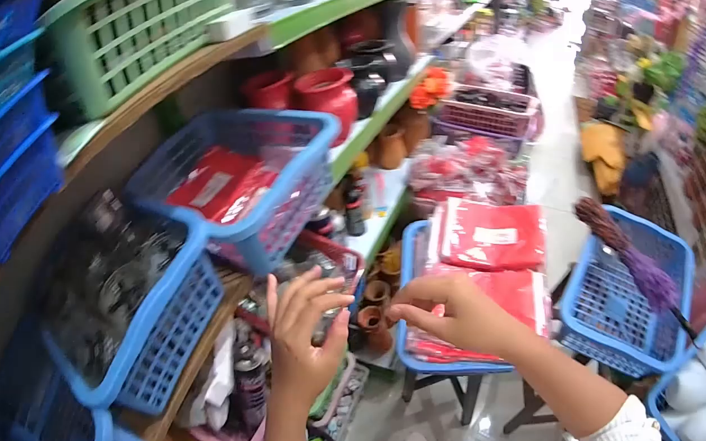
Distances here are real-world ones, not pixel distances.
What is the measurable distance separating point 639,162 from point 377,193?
130.4 centimetres

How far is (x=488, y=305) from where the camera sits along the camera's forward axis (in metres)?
0.30

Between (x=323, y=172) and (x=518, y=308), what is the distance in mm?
482

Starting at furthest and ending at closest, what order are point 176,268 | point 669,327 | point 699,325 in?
point 699,325 → point 669,327 → point 176,268

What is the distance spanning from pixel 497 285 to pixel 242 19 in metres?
0.71

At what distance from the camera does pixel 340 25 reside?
87.1 centimetres

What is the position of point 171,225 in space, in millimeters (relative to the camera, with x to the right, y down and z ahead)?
(-274, 8, 462)

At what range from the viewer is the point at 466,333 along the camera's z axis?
0.995 ft

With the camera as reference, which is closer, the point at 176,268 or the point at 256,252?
the point at 176,268

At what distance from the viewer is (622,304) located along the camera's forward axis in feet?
2.17

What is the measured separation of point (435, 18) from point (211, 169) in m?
1.24

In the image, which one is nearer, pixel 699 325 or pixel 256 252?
pixel 256 252

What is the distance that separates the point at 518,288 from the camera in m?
0.67

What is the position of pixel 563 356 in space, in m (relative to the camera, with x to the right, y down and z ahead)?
(0.203, 0.141, 0.278)

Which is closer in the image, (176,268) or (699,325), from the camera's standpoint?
(176,268)

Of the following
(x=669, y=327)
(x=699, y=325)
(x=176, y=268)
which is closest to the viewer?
(x=176, y=268)

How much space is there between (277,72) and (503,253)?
712 millimetres

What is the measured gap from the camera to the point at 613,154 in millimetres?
1673

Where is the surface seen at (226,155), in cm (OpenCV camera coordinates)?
(-32.1, -15.6, 80.5)

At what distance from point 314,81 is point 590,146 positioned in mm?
2096

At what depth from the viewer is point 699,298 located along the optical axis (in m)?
0.63

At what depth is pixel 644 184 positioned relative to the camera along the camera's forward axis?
3.958 feet

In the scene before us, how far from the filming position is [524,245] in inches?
29.18
